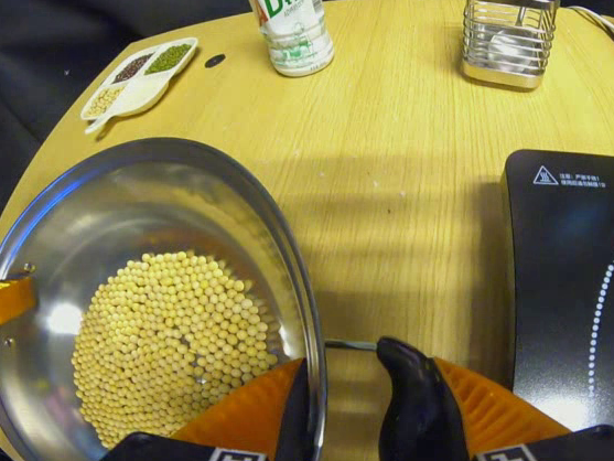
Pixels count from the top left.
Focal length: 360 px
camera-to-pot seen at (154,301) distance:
8 inches
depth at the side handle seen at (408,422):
4 inches
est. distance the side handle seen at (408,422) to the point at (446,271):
5 inches
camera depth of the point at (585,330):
4 inches
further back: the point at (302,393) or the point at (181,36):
The point at (181,36)
